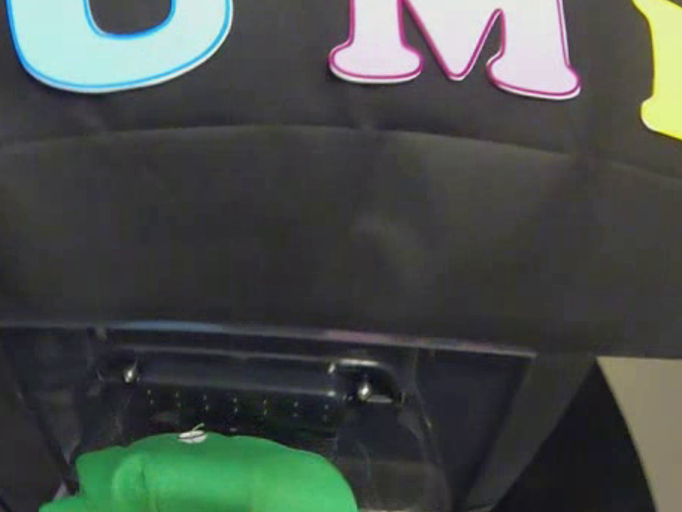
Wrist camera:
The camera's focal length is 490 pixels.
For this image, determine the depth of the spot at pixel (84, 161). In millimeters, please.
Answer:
581mm from the camera.
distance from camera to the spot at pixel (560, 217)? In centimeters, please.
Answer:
Close to 70.3cm.
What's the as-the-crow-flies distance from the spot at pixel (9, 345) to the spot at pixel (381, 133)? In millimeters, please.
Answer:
Estimated: 514mm.
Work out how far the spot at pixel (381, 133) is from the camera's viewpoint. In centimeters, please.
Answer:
62.5cm, roughly.
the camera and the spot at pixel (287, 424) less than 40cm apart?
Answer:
yes
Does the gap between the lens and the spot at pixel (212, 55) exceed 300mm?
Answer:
yes
